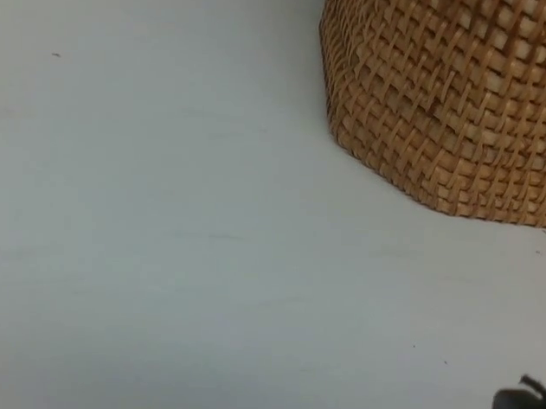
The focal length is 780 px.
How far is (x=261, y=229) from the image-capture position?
293 mm

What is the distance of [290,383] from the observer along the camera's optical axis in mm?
245

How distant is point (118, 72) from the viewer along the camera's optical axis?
34.5 cm

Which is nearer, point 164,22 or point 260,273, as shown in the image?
point 260,273

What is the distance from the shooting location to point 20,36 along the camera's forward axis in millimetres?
346

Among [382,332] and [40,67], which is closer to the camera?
[382,332]

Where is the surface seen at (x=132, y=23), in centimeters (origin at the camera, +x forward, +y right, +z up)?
(37.6, -6.7, 8.6)

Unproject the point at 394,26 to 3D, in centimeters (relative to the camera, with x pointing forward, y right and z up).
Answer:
(30.3, 4.6, 6.8)

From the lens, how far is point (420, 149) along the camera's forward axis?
312 millimetres

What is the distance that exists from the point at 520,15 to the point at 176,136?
0.137 metres

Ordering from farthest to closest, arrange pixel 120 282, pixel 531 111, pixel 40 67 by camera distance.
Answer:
1. pixel 40 67
2. pixel 531 111
3. pixel 120 282

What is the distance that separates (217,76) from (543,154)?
0.146 meters

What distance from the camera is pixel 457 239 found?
12.44 inches

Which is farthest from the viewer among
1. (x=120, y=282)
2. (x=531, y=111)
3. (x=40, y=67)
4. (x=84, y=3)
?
(x=84, y=3)

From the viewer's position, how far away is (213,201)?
29.8 centimetres

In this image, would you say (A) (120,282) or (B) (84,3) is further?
(B) (84,3)

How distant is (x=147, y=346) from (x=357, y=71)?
0.485ft

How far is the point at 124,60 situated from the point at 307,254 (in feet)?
0.432

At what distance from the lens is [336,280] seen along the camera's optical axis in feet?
0.927

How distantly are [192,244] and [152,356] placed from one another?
52 mm

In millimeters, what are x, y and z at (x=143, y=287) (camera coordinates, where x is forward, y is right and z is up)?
(259, -43, -28)

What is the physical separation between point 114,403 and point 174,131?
133 millimetres

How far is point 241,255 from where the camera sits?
28.1 cm
